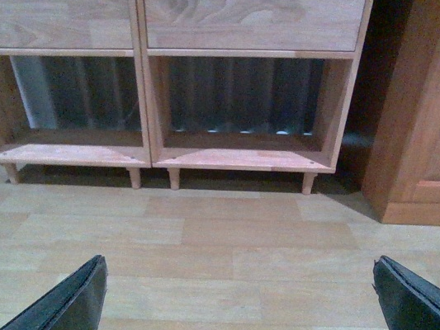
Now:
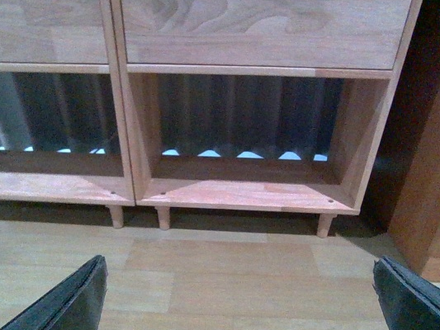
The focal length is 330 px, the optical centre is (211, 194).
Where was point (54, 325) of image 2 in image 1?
on the gripper
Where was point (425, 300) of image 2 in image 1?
on the gripper
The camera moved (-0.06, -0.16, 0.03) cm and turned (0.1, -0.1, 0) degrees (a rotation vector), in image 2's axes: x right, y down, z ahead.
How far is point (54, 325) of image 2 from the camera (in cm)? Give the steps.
In image 1: it moves with the camera, so can't triangulate
Estimated depth ≈ 7.3 cm
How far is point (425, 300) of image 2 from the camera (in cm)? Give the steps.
In image 1: it moves with the camera, so can't triangulate
Estimated depth ≈ 7.9 cm
